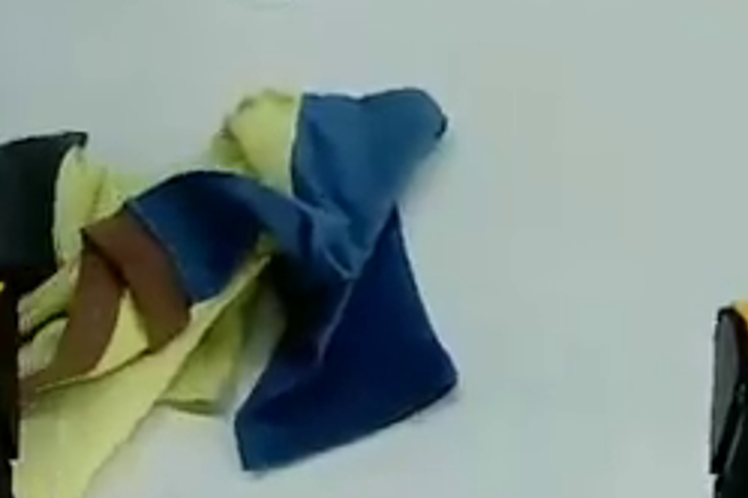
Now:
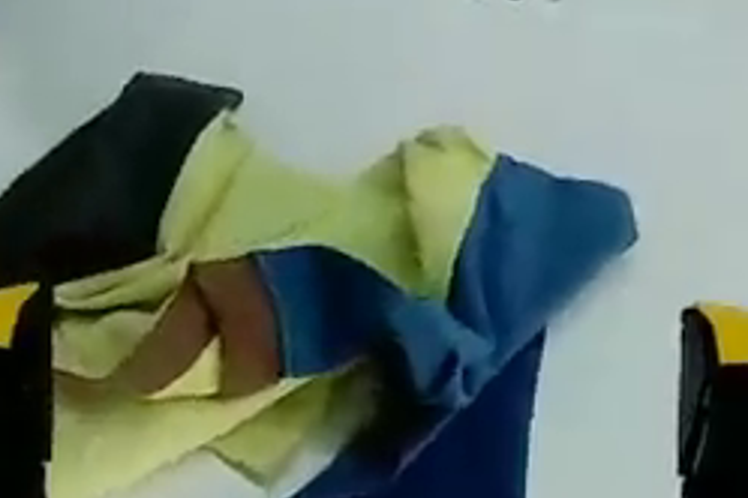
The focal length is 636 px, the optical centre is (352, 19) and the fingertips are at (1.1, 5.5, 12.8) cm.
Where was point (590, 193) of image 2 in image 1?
[391, 100]
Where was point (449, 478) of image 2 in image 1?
[365, 346]
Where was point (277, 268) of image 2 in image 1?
[151, 208]
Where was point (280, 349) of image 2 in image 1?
[179, 278]
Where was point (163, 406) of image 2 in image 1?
[107, 380]
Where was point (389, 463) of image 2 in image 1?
[309, 351]
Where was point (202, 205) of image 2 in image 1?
[82, 214]
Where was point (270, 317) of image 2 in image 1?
[159, 251]
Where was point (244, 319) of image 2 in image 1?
[141, 261]
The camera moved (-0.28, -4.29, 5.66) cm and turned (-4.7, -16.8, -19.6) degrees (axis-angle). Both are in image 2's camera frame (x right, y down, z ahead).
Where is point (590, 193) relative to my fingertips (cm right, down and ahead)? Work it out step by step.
Match in image 1: (391, 100)
Lens distortion: too large to triangulate
Estimated depth: about 27.2 cm
Right of the camera: about 11.0 cm
Down from the camera: about 8.1 cm
Offset = (right, down, depth) - fingertips = (11.0, 8.1, 27.2) - (1.1, 5.5, 12.8) = (9.9, 2.6, 14.4) cm
Would closing now pinch that exact spot? no
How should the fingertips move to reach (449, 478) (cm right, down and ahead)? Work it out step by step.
Match in image 1: (365, 346)
Lens distortion: too large to triangulate
Estimated depth: about 17.7 cm
Right of the camera: about 3.3 cm
Down from the camera: about 16.0 cm
Offset = (right, down, depth) - fingertips = (3.3, 16.0, 17.7) - (1.1, 5.5, 12.8) = (2.2, 10.5, 4.9) cm
Would closing now pinch that exact spot? no
